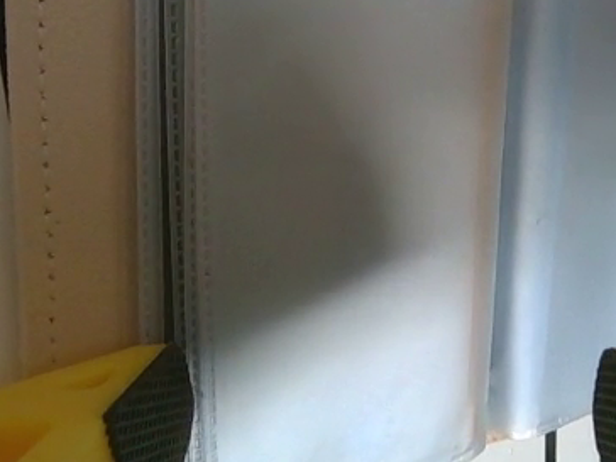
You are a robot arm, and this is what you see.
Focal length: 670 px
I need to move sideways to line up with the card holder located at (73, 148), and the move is 4.3cm to the left.
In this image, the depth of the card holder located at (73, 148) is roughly 8.9cm.
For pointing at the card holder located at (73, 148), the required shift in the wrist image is up.
